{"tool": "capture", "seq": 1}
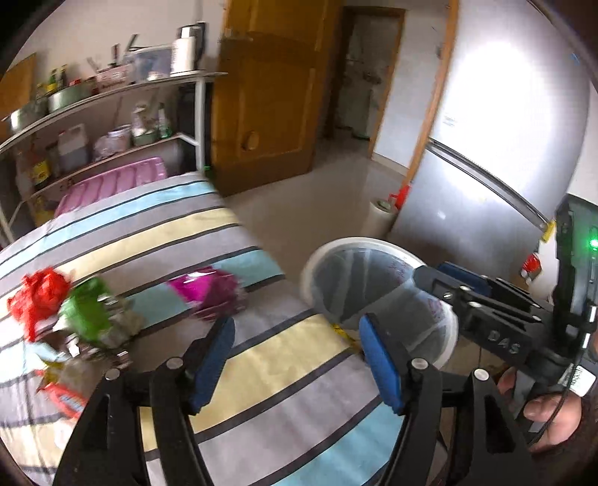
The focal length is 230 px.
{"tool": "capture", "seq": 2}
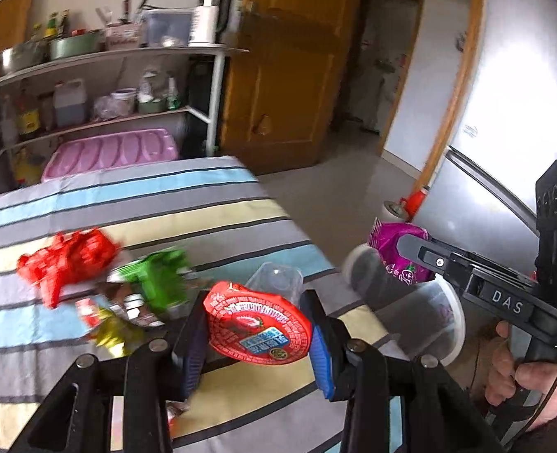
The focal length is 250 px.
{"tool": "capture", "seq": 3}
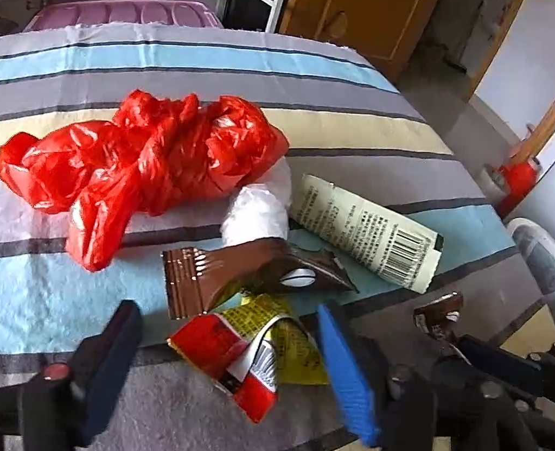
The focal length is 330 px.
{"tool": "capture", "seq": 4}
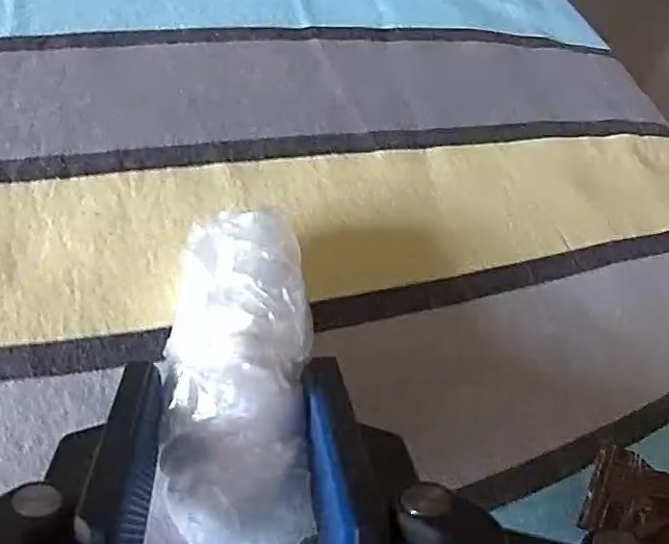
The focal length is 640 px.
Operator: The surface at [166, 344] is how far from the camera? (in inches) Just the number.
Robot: 4.8
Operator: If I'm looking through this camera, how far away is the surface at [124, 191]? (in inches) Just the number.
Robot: 5.9
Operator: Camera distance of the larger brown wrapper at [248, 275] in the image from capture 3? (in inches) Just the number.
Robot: 4.4
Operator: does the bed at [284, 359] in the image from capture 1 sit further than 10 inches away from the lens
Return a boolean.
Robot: False
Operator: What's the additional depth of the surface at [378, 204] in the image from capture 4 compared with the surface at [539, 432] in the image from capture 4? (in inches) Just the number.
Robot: 0.9
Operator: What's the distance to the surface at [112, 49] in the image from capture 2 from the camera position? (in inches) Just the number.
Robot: 25.2
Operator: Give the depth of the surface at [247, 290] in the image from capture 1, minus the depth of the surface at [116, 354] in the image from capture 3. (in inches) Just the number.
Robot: 5.5
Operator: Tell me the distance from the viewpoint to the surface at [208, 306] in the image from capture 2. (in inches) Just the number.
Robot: 3.7
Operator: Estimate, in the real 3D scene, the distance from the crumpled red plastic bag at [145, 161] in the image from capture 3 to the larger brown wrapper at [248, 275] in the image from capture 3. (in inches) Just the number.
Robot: 2.2
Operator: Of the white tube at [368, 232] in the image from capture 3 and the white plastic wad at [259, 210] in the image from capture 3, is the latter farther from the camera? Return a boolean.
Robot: False
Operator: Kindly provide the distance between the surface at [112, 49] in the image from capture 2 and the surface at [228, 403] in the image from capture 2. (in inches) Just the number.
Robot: 44.2
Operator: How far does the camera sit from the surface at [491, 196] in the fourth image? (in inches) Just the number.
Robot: 7.4
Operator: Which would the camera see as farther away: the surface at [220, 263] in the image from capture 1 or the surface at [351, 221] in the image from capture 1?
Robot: surface at [351, 221] in the image from capture 1
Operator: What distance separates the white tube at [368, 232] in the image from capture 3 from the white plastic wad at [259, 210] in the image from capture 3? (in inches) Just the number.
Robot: 2.3
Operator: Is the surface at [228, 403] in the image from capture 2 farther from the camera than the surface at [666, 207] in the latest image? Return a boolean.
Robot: False
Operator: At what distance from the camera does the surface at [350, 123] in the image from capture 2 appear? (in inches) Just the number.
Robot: 118.8
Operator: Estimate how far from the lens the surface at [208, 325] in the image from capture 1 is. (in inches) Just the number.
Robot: 7.3
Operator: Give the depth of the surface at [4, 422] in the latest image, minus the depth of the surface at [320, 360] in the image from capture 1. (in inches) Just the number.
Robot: -2.6
